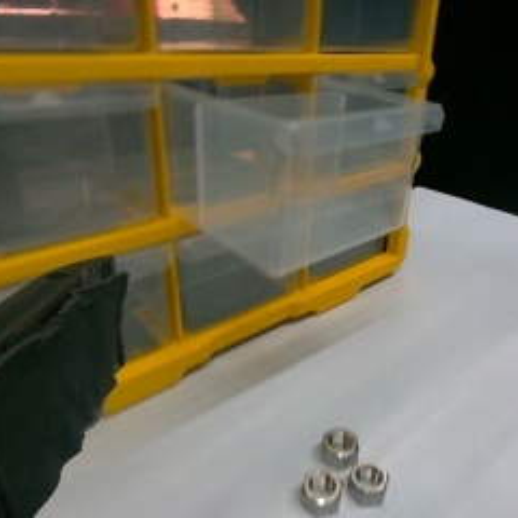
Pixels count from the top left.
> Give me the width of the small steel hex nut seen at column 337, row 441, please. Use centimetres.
About 2 cm.
